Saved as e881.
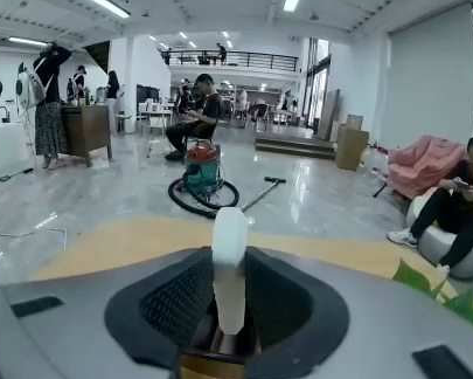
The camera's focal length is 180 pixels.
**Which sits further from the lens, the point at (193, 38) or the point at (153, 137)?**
the point at (193, 38)

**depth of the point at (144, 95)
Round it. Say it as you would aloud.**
four hundred twenty-three centimetres

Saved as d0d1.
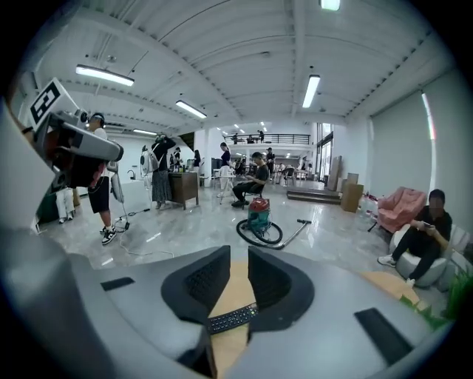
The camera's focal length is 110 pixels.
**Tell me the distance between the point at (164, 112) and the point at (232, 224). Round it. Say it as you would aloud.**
three hundred ninety-seven centimetres

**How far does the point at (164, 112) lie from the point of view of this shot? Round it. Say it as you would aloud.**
two hundred seventy-five centimetres

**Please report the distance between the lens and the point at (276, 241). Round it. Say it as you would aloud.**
one hundred twenty-six centimetres

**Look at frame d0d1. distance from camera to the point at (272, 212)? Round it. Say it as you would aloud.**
two hundred twenty-one centimetres

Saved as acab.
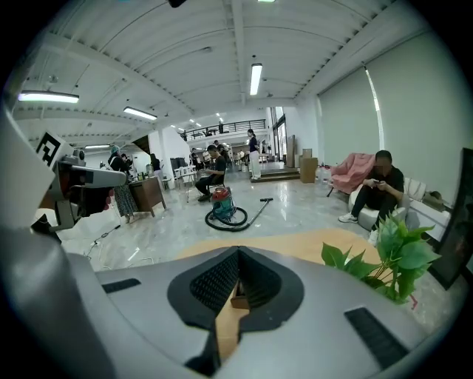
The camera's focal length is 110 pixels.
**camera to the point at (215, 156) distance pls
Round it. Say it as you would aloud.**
two hundred twenty-four centimetres

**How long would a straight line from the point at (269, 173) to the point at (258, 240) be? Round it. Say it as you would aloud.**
three hundred fifty-five centimetres

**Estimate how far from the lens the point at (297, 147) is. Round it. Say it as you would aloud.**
three hundred eighty-seven centimetres

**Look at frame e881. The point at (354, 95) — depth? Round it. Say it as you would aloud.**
three hundred one centimetres

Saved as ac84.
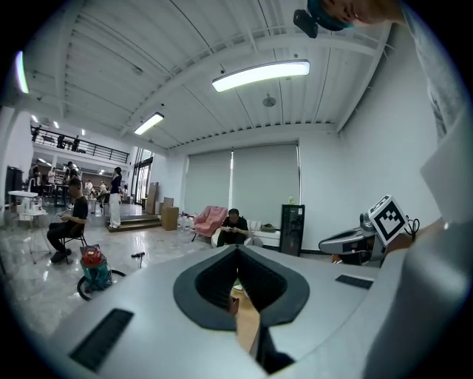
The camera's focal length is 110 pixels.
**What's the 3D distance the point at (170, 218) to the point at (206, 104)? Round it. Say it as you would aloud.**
three hundred twenty-one centimetres

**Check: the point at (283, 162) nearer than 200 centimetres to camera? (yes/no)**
no

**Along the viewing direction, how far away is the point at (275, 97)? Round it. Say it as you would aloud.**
one hundred fifty-seven centimetres

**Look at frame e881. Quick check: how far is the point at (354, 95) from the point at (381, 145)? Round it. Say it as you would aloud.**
one hundred twenty-nine centimetres

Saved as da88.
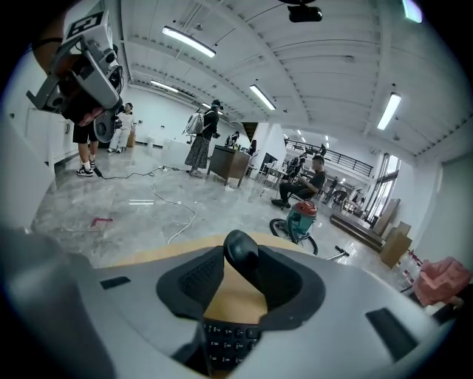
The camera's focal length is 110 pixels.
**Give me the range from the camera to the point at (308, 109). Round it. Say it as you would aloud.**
two hundred sixty-eight centimetres

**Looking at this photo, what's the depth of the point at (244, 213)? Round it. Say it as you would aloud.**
one hundred forty centimetres

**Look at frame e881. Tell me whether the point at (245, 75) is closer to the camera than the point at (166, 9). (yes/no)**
no

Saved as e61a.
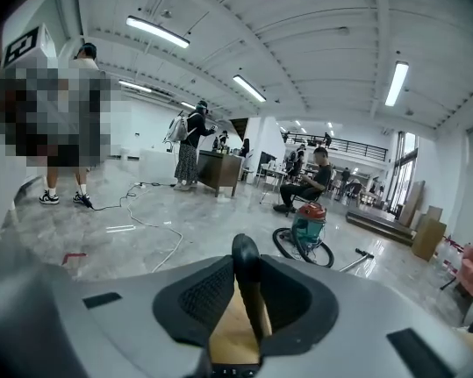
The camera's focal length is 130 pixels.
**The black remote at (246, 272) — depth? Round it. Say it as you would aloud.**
ten centimetres

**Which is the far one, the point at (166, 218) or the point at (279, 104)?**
the point at (279, 104)

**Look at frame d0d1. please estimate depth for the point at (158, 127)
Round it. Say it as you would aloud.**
four hundred five centimetres

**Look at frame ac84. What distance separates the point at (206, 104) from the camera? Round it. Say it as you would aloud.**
one hundred eighty-two centimetres

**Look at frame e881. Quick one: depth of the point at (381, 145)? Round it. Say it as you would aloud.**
two hundred fifty-six centimetres

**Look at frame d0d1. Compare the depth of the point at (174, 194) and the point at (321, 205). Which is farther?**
the point at (321, 205)

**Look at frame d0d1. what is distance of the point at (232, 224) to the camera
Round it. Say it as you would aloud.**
one hundred seventy-two centimetres

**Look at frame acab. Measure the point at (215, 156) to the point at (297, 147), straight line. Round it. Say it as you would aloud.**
three hundred thirty-six centimetres

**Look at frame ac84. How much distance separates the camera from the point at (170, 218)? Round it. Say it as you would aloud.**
three hundred fourteen centimetres

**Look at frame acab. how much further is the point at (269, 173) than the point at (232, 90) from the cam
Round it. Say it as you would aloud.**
one hundred twenty-seven centimetres

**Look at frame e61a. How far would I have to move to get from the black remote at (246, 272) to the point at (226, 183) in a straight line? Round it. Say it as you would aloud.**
two hundred twenty-five centimetres

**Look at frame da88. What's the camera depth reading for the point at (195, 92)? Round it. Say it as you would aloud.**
three hundred fifty-two centimetres

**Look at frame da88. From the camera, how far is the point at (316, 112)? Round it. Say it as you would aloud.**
two hundred sixty-two centimetres

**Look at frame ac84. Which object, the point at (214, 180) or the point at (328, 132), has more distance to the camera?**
the point at (214, 180)

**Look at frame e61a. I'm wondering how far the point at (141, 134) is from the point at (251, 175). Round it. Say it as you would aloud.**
four hundred eighty-five centimetres

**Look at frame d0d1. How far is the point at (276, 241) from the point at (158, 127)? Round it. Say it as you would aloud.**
six hundred seventeen centimetres

